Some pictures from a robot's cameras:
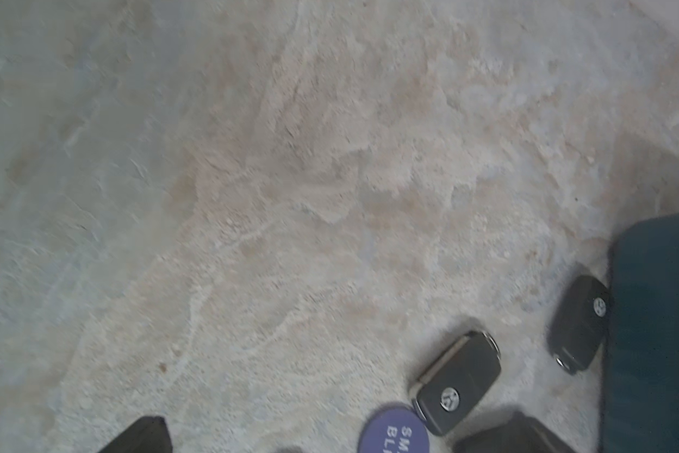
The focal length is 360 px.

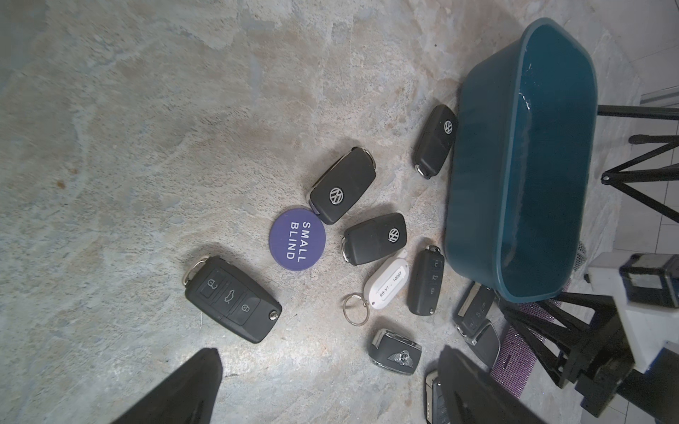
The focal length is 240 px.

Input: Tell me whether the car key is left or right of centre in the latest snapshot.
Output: Left.
